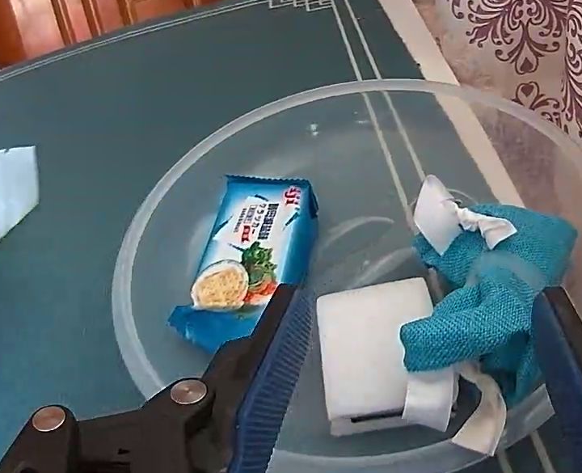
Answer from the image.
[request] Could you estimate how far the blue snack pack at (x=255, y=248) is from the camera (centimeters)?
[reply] 22.7cm
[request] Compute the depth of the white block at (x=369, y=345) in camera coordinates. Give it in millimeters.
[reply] 172mm
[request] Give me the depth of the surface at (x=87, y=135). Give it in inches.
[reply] 15.5in
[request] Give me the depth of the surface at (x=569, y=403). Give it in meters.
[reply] 0.079m
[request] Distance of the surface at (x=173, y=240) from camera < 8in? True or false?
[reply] False
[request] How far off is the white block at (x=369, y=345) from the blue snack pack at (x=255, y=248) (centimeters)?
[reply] 7.7cm
